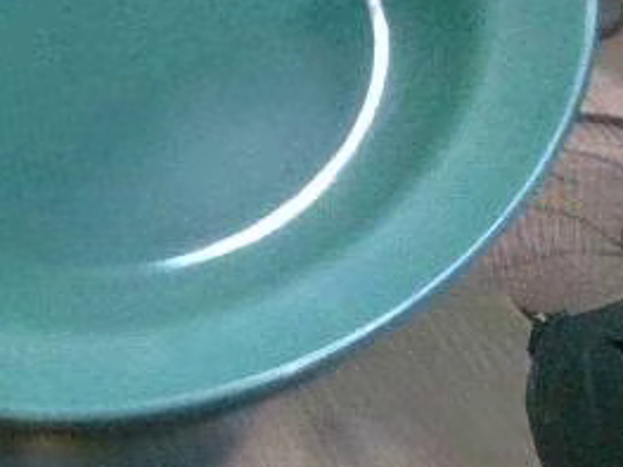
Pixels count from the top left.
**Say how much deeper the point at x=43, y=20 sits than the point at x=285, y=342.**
0.082 m

